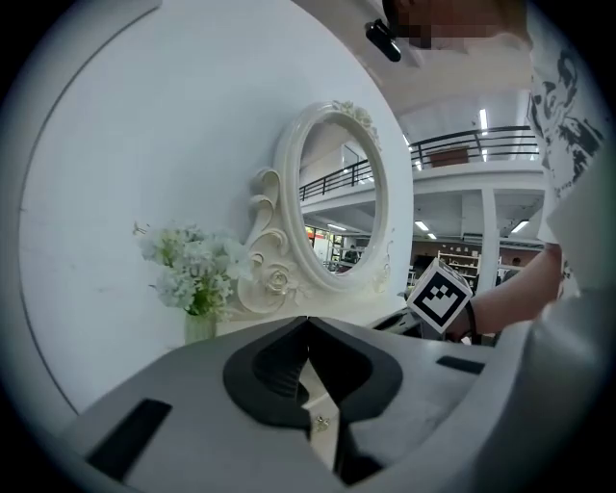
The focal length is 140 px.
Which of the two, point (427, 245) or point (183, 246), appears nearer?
point (183, 246)

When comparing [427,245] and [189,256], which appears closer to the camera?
[189,256]

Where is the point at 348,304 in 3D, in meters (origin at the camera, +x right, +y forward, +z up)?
(0.146, 0.485, -0.204)

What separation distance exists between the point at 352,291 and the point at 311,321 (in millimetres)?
428

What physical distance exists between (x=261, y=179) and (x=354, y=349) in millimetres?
311

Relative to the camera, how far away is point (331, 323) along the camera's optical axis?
0.095 m

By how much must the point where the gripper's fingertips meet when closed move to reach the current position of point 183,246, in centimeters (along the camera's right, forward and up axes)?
(-14.7, 2.4, 5.5)

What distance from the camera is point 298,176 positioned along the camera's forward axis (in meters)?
0.314

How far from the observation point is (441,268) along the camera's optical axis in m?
0.145

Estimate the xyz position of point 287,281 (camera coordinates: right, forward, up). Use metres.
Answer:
(-0.044, 0.306, -0.074)

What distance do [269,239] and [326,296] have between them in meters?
0.243

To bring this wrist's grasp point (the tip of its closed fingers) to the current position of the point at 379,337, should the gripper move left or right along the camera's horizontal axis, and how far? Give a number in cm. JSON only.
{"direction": "right", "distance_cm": 3.4}

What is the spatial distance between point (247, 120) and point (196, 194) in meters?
0.221

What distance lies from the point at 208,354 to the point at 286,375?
51mm

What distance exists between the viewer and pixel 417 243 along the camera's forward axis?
5.534 m

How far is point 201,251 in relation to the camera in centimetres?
14.5

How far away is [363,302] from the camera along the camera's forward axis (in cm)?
53.8

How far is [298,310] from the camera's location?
0.364 meters

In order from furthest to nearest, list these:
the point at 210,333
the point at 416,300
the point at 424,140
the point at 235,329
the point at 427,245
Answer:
the point at 427,245, the point at 424,140, the point at 235,329, the point at 210,333, the point at 416,300

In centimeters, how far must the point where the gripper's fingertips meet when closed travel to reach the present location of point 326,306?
34.2

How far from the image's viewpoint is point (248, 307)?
27.8 centimetres

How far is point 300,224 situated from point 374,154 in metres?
0.519

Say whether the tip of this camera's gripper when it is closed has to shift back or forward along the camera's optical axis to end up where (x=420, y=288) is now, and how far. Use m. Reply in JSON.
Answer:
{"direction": "forward", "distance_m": 0.047}

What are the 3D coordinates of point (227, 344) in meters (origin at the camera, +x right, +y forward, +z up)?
(-0.044, 0.065, -0.053)

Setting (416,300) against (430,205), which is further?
(430,205)

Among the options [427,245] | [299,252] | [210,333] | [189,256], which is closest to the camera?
[189,256]

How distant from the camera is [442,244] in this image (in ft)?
15.728
